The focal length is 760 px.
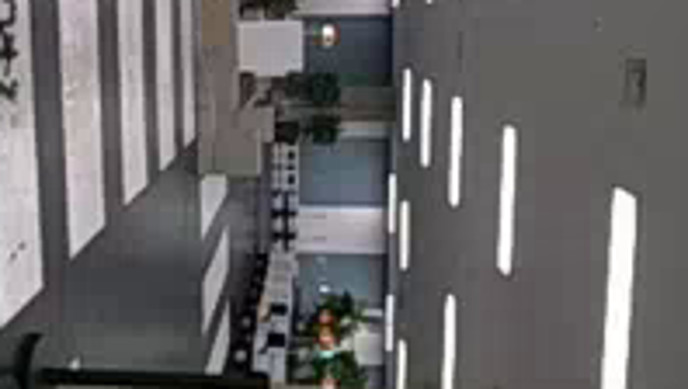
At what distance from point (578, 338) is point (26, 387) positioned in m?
3.506

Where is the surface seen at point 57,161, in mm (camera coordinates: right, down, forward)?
(-1164, -129, 2930)

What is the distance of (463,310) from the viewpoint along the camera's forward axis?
8.434 m

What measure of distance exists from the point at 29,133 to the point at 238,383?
1.185 m

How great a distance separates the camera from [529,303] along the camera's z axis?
6.008m

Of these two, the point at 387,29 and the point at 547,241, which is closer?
the point at 547,241

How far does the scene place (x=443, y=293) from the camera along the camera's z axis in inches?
374.31

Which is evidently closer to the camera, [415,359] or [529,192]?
[529,192]

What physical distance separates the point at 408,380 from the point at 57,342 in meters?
9.467

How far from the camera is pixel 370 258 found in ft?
44.611

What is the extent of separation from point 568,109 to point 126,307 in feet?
10.045

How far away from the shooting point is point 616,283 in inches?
171.88

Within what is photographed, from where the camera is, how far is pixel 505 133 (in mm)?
6692

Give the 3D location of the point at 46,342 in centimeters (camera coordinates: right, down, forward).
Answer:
(-115.0, 57.8, 283.3)

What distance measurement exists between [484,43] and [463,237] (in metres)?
2.162

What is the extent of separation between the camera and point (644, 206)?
160.26 inches

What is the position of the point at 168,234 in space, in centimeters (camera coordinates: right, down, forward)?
(-125.5, 28.7, 529.9)

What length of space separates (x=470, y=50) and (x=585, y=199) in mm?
3511

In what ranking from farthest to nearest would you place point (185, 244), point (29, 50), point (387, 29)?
point (387, 29) → point (185, 244) → point (29, 50)

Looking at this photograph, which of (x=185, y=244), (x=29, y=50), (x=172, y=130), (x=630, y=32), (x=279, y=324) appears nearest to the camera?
(x=29, y=50)

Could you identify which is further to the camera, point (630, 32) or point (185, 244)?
point (185, 244)

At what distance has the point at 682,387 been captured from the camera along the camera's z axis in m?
3.721

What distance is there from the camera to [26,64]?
2.557 metres
